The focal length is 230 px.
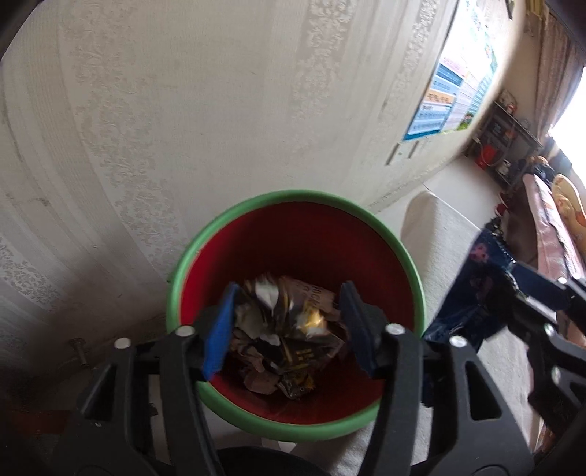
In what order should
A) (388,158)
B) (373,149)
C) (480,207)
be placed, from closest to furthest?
(373,149)
(388,158)
(480,207)

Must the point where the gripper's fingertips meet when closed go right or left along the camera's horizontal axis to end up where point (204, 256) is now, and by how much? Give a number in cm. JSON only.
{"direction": "left", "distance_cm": 8.9}

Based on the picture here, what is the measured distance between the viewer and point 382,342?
74 millimetres

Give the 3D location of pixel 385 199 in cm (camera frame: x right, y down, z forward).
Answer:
(41.3, -13.7, 92.6)

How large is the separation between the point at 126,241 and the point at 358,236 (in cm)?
32.1

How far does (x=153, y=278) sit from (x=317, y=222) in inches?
12.72

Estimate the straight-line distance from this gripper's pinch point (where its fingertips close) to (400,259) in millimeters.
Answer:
151

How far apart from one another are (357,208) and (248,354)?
0.241 meters

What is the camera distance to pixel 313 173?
0.446 metres

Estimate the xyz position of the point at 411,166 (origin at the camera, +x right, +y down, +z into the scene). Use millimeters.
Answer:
(512, -277, 842)

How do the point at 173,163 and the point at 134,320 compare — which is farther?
the point at 134,320

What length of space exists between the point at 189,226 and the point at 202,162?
0.378ft

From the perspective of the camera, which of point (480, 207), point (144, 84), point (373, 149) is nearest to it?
point (144, 84)

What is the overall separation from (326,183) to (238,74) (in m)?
0.344

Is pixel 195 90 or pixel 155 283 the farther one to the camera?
pixel 155 283

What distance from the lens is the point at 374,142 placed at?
1.654 feet

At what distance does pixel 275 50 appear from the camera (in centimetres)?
20.0

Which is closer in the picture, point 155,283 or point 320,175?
point 155,283

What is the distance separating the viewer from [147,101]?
0.535 ft

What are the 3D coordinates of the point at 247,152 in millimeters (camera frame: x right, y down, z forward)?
(-63, -111, 304)

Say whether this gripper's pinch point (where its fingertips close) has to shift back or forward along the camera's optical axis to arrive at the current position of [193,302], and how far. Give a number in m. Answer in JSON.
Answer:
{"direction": "forward", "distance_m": 0.073}

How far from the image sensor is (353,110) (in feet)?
1.203

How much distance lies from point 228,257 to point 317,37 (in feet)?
0.996

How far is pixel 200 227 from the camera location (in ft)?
1.163

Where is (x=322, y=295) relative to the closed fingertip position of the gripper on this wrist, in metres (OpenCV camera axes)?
(0.043, 0.055, 0.175)

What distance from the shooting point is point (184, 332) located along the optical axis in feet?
0.246

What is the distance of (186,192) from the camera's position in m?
0.286
